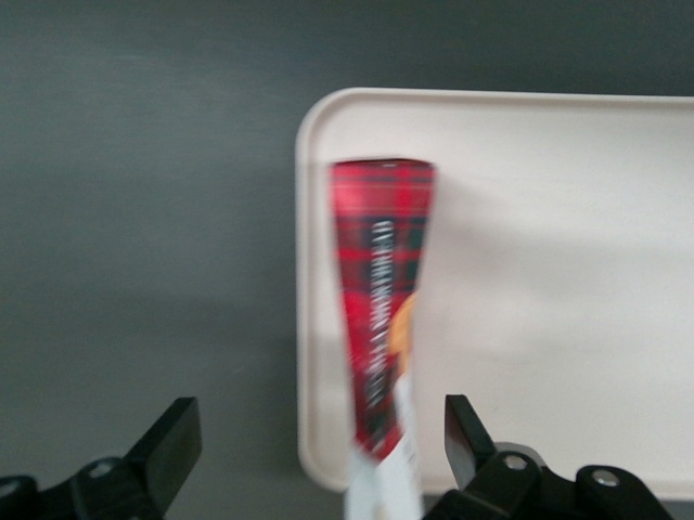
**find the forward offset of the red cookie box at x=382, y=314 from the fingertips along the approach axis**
1.0 cm

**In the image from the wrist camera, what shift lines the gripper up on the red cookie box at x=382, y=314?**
2.5 cm to the right / 3.2 cm up

